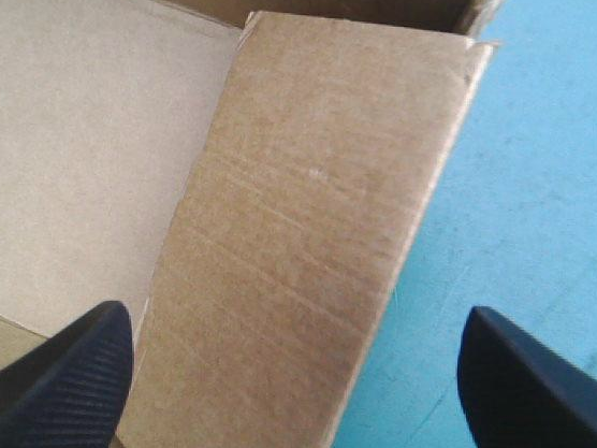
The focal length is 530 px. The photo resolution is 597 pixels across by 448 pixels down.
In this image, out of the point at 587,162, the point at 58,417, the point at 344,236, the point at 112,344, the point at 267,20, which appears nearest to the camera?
the point at 58,417

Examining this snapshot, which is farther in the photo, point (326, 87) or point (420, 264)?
point (420, 264)

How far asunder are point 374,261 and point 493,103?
135 mm

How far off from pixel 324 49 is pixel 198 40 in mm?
106

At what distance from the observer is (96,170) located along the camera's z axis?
0.878 ft

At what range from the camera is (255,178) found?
18.7 cm

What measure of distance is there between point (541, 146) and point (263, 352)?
16.4 centimetres

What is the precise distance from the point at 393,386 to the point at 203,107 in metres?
0.165

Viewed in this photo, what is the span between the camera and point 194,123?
0.857ft

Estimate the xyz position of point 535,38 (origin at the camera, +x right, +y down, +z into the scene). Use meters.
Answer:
(0.109, -0.085, 0.244)

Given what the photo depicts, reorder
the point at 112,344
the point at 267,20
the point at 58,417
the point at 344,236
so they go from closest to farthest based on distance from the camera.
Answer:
the point at 58,417 < the point at 112,344 < the point at 344,236 < the point at 267,20

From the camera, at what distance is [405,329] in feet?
0.855

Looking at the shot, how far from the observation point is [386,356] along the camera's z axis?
0.262 meters

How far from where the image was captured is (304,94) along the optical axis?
17.8cm

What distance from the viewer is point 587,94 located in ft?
0.801

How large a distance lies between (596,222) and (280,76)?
0.541 feet

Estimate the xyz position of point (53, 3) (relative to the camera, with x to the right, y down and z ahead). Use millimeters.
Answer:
(-123, -110, 262)

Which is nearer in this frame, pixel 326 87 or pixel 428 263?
pixel 326 87

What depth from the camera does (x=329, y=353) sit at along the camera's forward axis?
0.159 metres

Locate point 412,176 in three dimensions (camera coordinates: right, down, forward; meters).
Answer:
(0.032, -0.013, 0.149)

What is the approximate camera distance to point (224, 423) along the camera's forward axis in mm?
180

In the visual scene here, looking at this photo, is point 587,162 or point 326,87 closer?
point 326,87

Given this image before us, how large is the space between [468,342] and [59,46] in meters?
0.243
